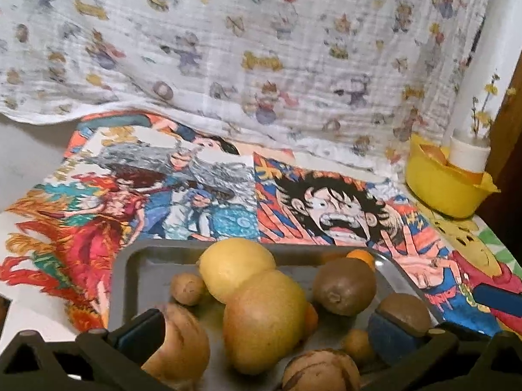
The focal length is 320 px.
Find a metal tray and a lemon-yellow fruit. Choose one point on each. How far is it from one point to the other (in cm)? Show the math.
Metal tray: pixel (126, 280), depth: about 23.6 cm
Lemon-yellow fruit: pixel (236, 268), depth: about 23.7 cm
Difference in the image plane: about 9.0 cm
Depth difference = 23.7 - 23.6 = 0.1 cm
Straight-line distance = sqrt(difference in the image plane^2 + depth difference^2) = sqrt(9.0^2 + 0.1^2) = 9.0 cm
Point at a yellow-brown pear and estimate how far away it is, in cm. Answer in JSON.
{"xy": [264, 325], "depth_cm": 19.1}
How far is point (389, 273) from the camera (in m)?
0.354
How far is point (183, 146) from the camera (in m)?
0.471
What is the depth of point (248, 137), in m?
0.541
